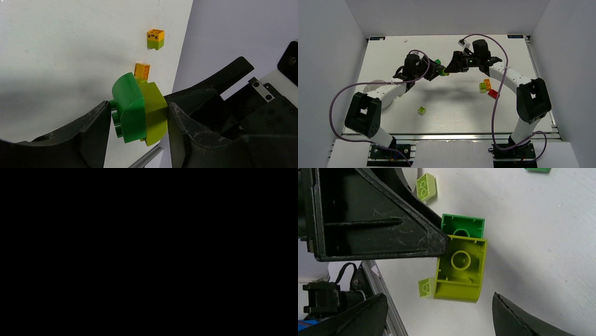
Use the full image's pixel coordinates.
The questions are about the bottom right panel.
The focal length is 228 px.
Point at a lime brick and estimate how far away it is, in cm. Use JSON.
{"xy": [461, 269], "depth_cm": 15.1}
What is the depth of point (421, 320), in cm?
43.5
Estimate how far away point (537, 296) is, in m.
0.28
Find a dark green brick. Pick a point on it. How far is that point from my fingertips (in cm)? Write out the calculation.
Where the fingertips would meet: at (439, 299), depth ≈ 14.9 cm
Dark green brick: at (463, 225), depth ≈ 16.9 cm
Forward = object depth − fingertip depth = 16.9 − 14.9 = 2.0 cm
Right of the fingertips ≈ 1.7 cm
Down from the fingertips ≈ -5.3 cm
Distance = √(forward² + right² + down²) = √(2.0² + 1.7² + (-5.3)²) = 5.9 cm
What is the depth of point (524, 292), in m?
0.29
